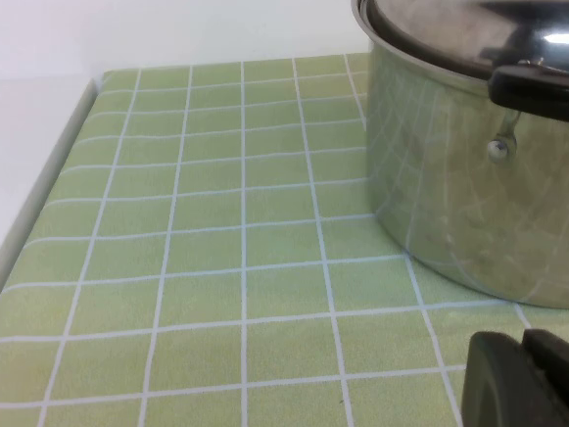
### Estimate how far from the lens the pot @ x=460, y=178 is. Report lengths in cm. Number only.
28.8

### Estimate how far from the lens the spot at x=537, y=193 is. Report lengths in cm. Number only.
26.8

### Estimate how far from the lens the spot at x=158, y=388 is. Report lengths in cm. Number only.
30.8

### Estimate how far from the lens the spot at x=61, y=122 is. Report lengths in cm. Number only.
53.6

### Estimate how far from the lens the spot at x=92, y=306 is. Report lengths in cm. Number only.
35.7

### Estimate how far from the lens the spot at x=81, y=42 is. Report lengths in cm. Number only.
57.7

